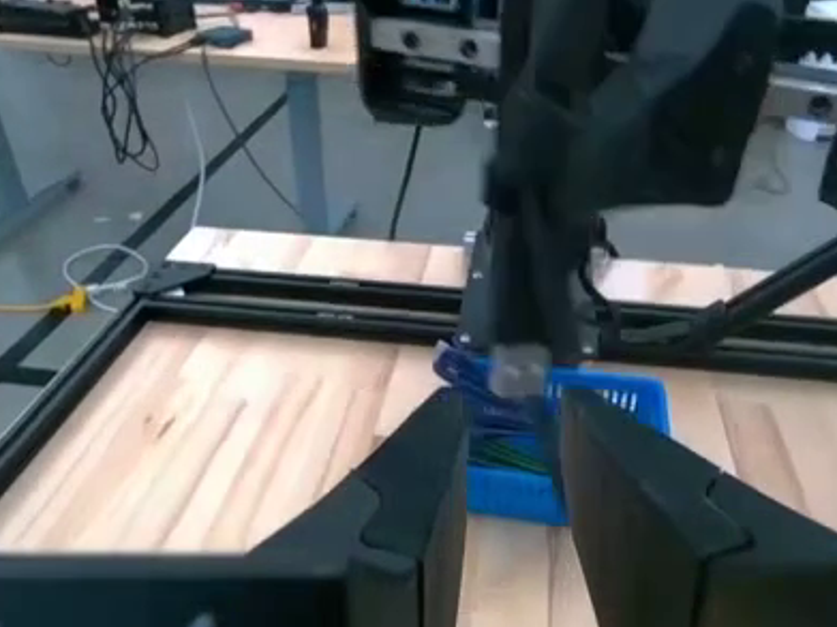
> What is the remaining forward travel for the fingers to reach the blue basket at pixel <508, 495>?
I'd say 29.0 centimeters.
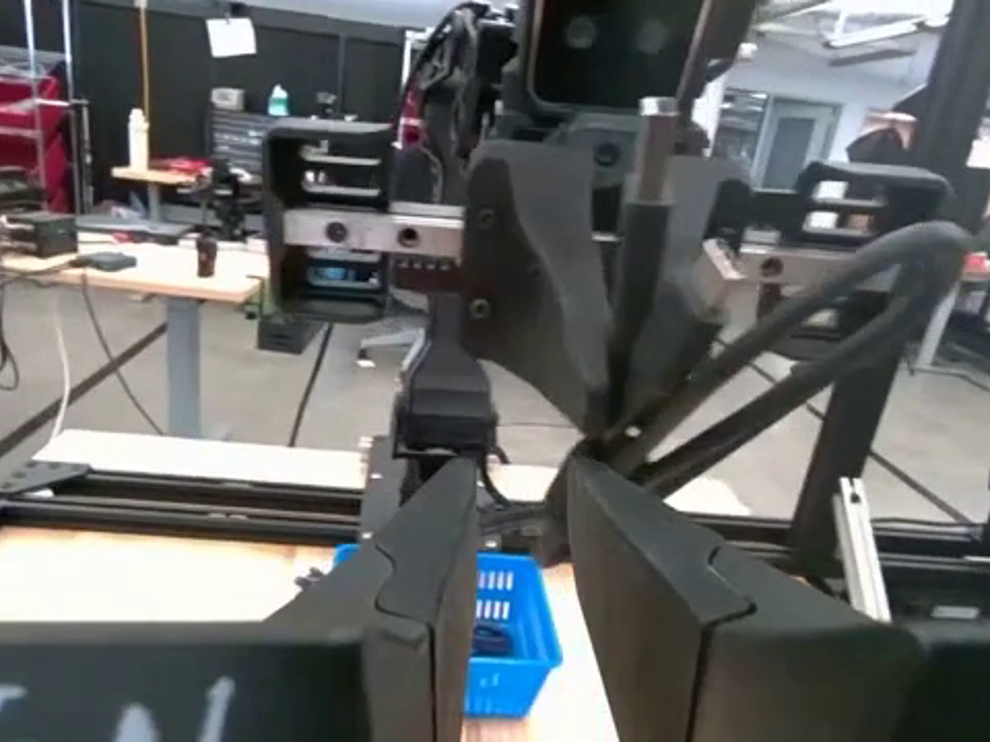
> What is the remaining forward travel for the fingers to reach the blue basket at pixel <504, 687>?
I'd say 22.9 centimeters.
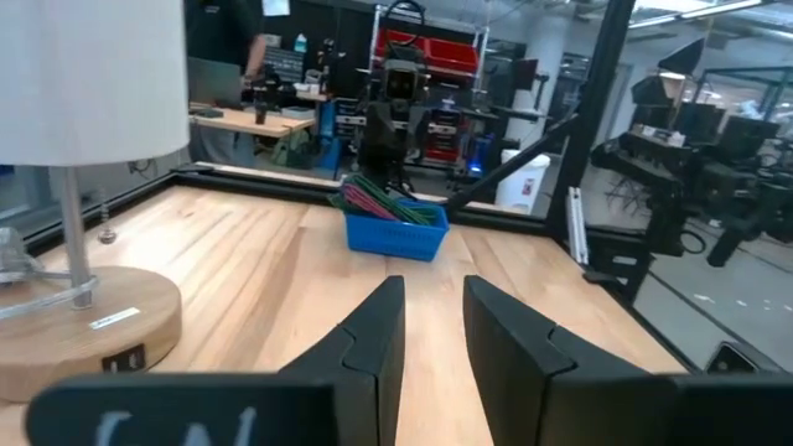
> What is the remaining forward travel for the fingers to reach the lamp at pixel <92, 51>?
I'd say 13.8 centimeters.
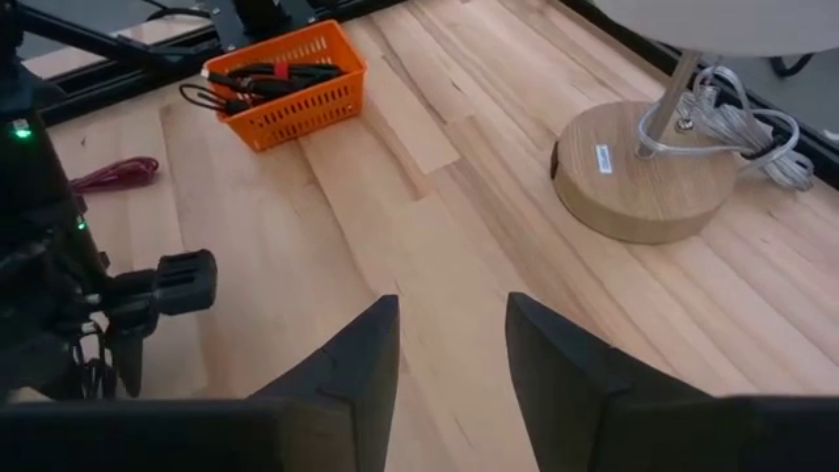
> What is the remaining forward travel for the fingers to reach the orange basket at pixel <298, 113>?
I'd say 34.8 centimeters.
